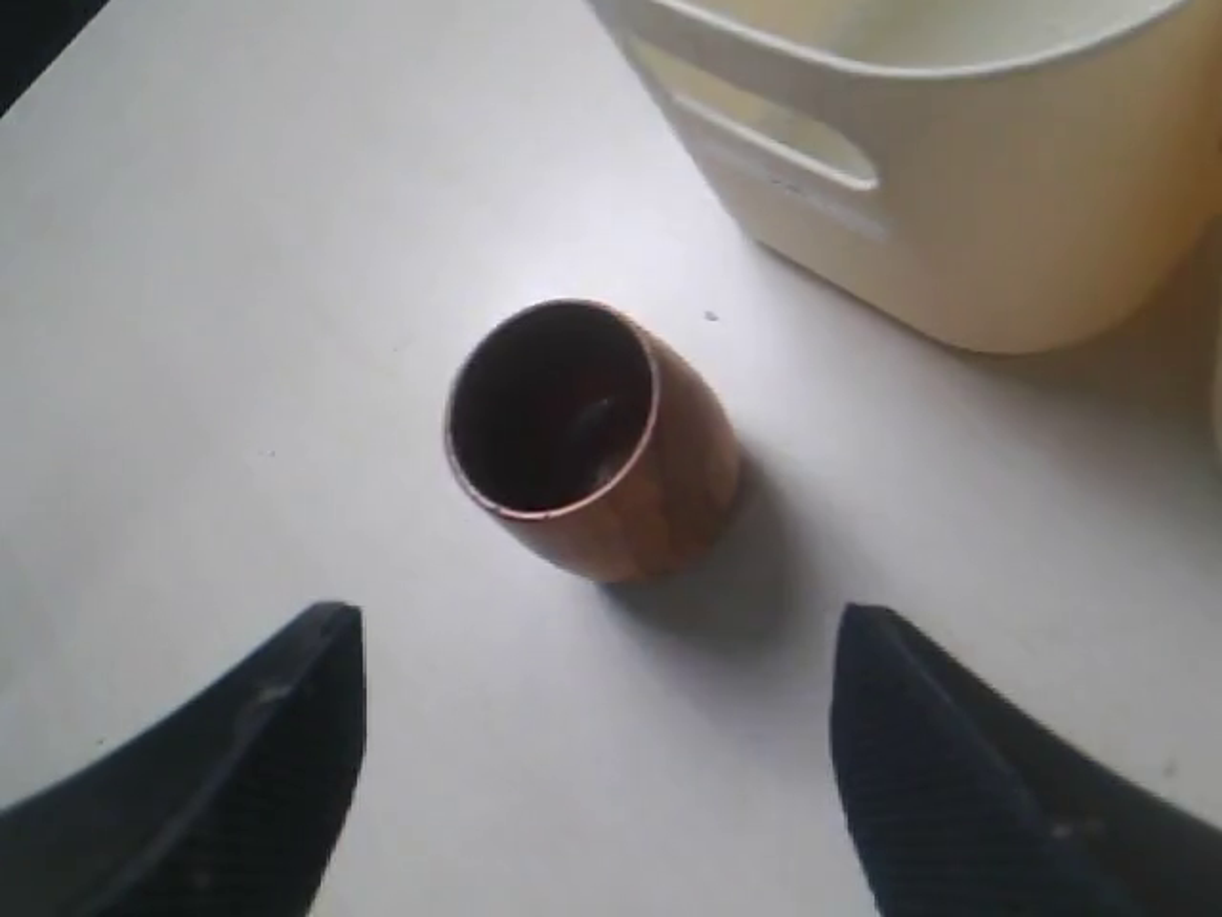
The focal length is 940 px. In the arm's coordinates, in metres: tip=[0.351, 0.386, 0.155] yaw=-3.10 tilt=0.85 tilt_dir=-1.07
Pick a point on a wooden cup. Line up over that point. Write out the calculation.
Wooden cup: at (594, 444)
Where the gripper would land: (866, 744)
Offset right in the picture ~ -0.081 m
Offset up in the picture ~ 0.097 m
Picture right, in the arm's axes = (cos(yaw), sin(yaw)) = (cos(-3.10), sin(-3.10)) = (-0.999, -0.042)
Picture up, in the arm's axes = (-sin(yaw), cos(yaw)) = (0.042, -0.999)
Move = offset right * picture right + offset up * picture up = -0.081 * (-0.999, -0.042) + 0.097 * (0.042, -0.999) = (0.085, -0.094) m
Goal = tip + move = (0.351, 0.386) + (0.085, -0.094) = (0.436, 0.292) m
Length of the move = sqrt(0.085**2 + (-0.094)**2) = 0.127 m
Lined up already (within 0.02 m)? 0.127 >= 0.02, so no
